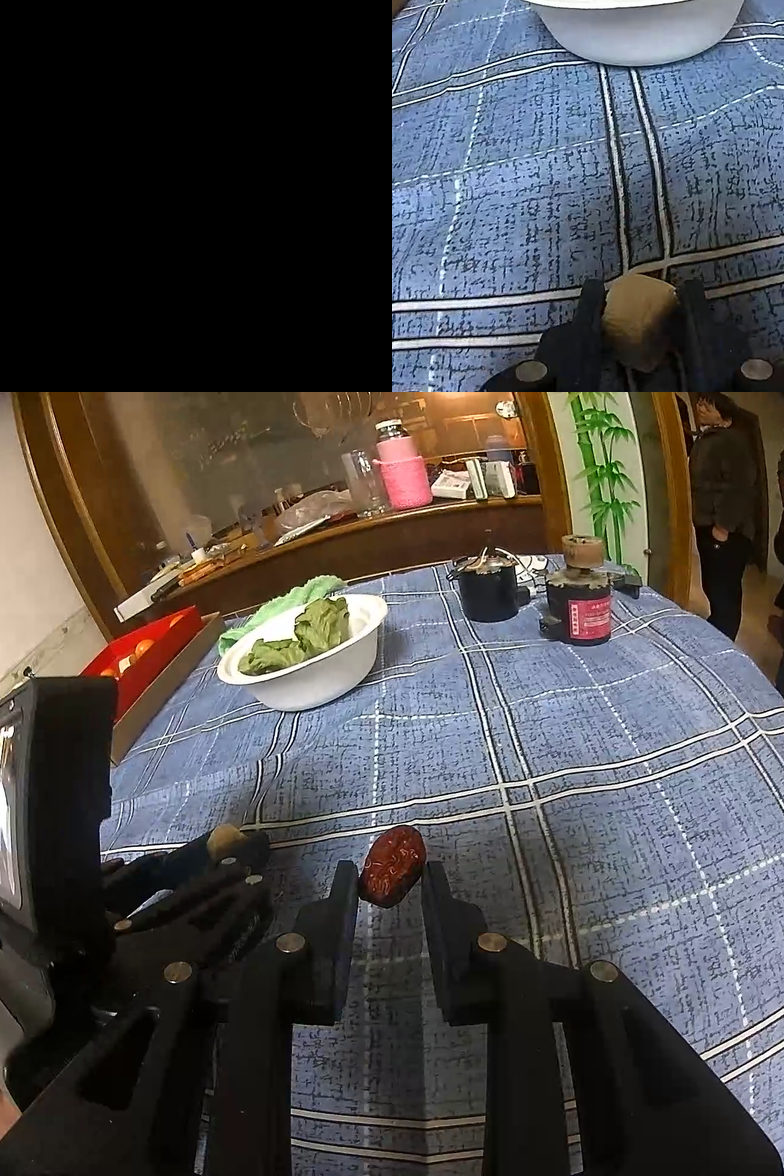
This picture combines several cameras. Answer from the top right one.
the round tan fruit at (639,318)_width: 18 mm
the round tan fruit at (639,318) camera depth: 101 mm
